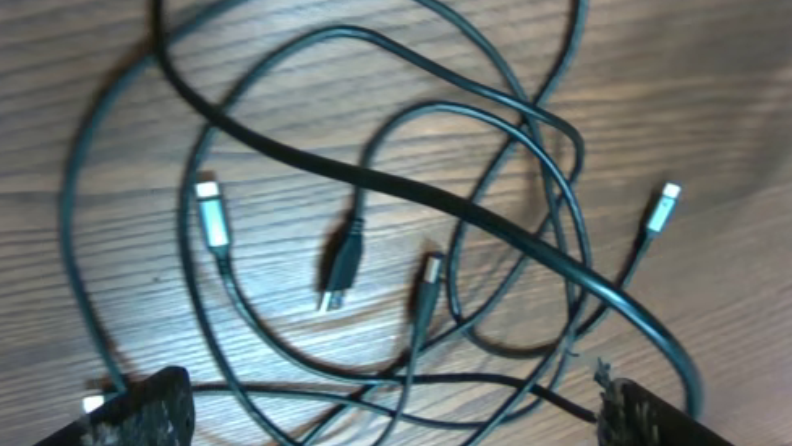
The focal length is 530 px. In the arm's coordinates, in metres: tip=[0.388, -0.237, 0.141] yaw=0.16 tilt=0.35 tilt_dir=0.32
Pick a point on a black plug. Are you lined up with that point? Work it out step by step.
Black plug: pixel (344, 252)
Going straight down, the gripper lands at: (287, 164)
Offset right in the picture ≈ 0.022 m
Offset up in the picture ≈ -0.041 m
Picture right, in the arm's axes = (cos(yaw), sin(yaw)) = (cos(0.16), sin(0.16)) = (0.987, 0.159)
Picture up, in the arm's axes = (-sin(yaw), cos(yaw)) = (-0.159, 0.987)
Move = offset right × picture right + offset up × picture up = 0.022 × (0.987, 0.159) + (-0.041) × (-0.159, 0.987) = (0.028, -0.037) m
New position = tip + move = (0.388, -0.237) + (0.028, -0.037) = (0.416, -0.274) m
Length of the move = √(0.028² + (-0.037)²) = 0.046 m
Lined up (within 0.02 m)? 0.046 ≥ 0.02, so no
